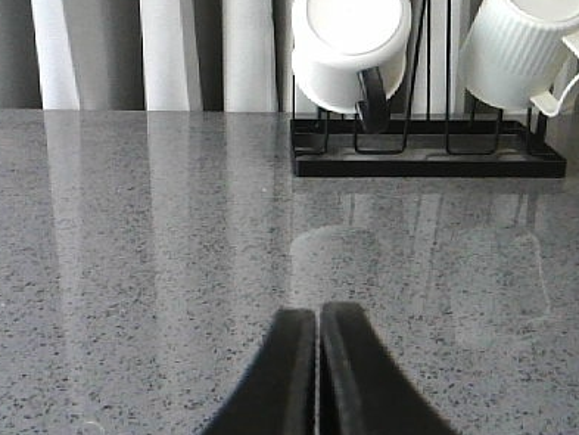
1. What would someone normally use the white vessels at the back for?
Drinking hot beverages
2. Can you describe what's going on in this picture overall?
A dark gripper reaches in from the bottom of the view over a shiny, speckled grey surface. Toward the back, two white mugs rest tilted on a black wire rack. Behind them hangs or stands a pale backdrop with vertical folds or panels.
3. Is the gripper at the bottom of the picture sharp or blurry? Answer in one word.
Blurry
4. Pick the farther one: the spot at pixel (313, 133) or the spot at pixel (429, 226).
spot at pixel (313, 133)
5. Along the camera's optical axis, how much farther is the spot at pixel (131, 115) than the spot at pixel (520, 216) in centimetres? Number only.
24.0
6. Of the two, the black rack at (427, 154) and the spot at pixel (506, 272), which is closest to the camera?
spot at pixel (506, 272)
